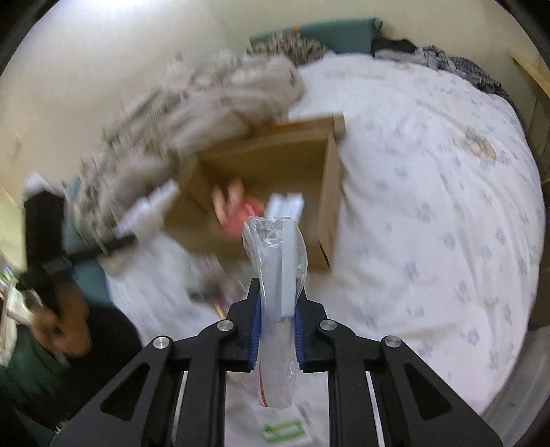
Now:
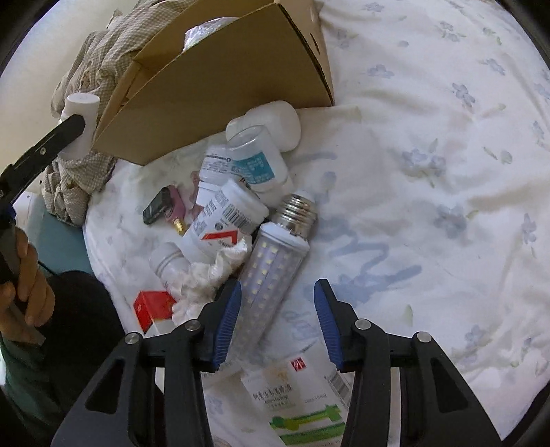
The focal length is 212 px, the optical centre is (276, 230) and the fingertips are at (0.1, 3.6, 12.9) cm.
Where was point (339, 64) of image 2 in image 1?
[341, 241]
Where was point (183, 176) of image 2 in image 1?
[226, 278]
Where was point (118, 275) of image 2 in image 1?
[147, 320]
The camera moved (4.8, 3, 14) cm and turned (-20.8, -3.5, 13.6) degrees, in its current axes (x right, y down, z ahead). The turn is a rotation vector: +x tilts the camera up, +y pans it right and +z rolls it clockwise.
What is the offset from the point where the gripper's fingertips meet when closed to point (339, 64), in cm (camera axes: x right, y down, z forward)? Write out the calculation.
Match in image 1: (341, 241)
Lens distortion: too large to triangulate
Estimated depth ~ 13.6 cm
Right of the camera ~ 5.5 cm
Down from the camera ~ -14.3 cm
Offset = (right, down, depth) - fingertips = (5.5, -14.3, 13.6) - (0.1, 3.6, 12.9) = (5.4, -17.9, 0.7) cm
Is that point where the fingertips would close? no
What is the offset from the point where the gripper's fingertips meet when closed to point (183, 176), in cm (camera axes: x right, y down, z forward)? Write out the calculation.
Match in image 1: (226, 278)
Lens distortion: too large to triangulate
Estimated depth ~ 19.6 cm
Right of the camera ~ -9.4 cm
Down from the camera ~ -5.4 cm
Offset = (right, down, depth) - fingertips = (-9.4, -5.4, 19.6) - (0.1, 3.6, 12.9) = (-9.5, -9.0, 6.7) cm
Is that point where the fingertips would close? no
